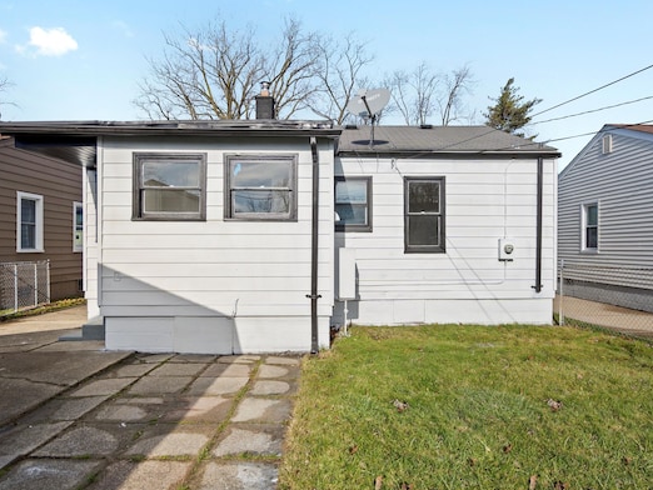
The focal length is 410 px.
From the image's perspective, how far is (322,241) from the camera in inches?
223

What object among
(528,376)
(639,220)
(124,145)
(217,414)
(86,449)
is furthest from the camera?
(639,220)

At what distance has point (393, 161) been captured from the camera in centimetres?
760

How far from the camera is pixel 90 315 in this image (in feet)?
22.0

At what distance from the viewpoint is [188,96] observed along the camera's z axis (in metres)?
21.8

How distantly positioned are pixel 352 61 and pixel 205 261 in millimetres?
22038

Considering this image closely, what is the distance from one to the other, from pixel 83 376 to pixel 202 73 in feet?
67.2

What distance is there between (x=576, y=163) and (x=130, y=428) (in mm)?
13481

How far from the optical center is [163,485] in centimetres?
245

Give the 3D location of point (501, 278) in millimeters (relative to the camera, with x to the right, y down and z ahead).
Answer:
(3235, 615, 7512)

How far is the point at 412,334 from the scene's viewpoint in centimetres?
675

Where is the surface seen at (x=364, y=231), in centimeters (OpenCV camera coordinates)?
(70, -24, 751)

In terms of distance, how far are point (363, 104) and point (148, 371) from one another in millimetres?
5689

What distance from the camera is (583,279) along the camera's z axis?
11651 millimetres

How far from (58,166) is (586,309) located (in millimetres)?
14104

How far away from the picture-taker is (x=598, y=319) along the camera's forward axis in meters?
8.23

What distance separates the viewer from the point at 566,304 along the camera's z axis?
405 inches

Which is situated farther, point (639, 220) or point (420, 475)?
point (639, 220)

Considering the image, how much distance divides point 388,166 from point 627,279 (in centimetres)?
709

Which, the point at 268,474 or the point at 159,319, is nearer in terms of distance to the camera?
the point at 268,474

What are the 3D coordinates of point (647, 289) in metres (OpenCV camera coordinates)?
(7.40, 1.02, 9.25)

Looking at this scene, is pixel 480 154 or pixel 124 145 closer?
pixel 124 145

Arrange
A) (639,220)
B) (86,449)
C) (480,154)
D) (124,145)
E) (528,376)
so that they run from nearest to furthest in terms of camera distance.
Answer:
(86,449), (528,376), (124,145), (480,154), (639,220)
